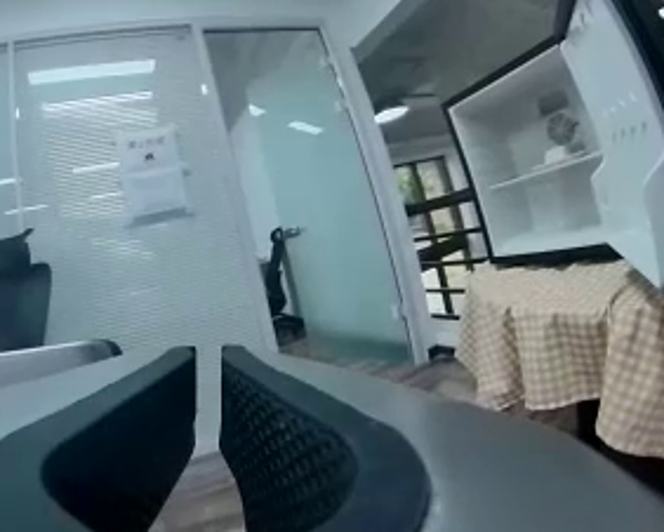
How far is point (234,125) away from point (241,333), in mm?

Looks like 1294 mm.

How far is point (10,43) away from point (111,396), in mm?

Looks like 2273 mm.

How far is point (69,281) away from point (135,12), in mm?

Looks like 1614 mm.

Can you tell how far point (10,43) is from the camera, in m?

It's about 1.129 m away.

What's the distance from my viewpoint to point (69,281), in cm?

138.0 cm, roughly.

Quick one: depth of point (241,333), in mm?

It's 1842 mm away.

